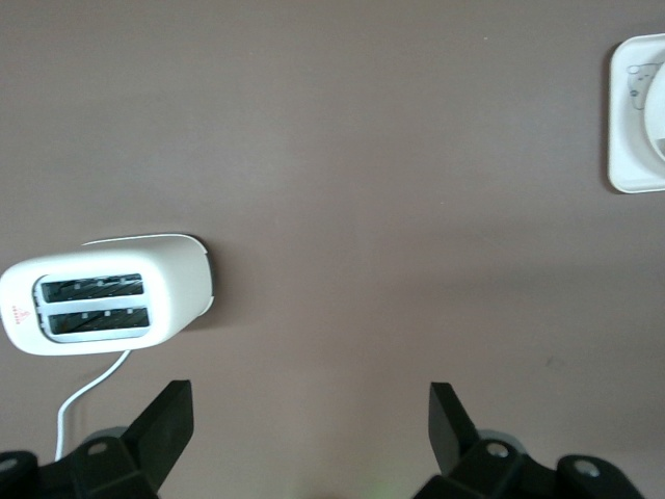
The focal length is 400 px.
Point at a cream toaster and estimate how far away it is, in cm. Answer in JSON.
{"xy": [104, 297], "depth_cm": 50.8}
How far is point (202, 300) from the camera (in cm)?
60.0
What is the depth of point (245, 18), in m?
0.58
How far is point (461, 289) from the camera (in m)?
0.64
